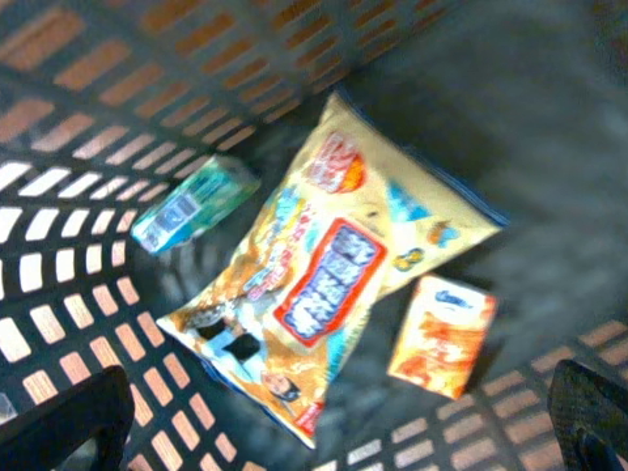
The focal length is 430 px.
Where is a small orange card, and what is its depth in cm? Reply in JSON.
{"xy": [449, 319], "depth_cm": 27.8}
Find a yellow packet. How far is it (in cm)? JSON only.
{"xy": [370, 216], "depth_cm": 23.8}
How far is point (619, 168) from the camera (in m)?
0.28
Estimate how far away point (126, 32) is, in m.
0.14
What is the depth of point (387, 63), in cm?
28.3
